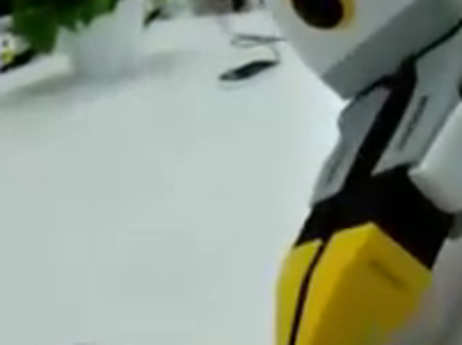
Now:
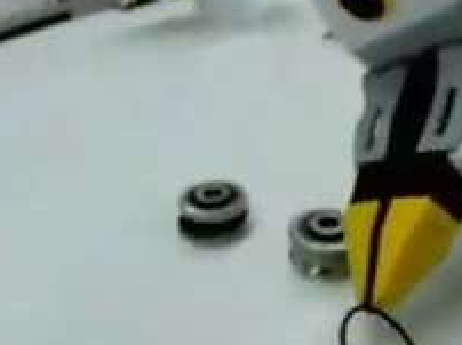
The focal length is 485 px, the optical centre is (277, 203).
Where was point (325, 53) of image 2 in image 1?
[223, 100]
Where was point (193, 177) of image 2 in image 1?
[49, 322]
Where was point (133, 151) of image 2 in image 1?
out of view
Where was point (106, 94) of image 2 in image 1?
out of view
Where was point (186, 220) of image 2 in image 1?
out of view
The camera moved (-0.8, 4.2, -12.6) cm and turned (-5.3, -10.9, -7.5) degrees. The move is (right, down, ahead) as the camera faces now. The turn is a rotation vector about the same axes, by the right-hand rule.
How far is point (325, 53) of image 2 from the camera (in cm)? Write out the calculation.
In image 1: (223, 100)
Lens distortion: too large to triangulate
Depth ≈ 65.6 cm
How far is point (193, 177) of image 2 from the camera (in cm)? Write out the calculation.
In image 1: (49, 322)
Lens distortion: too large to triangulate
Depth ≈ 34.6 cm
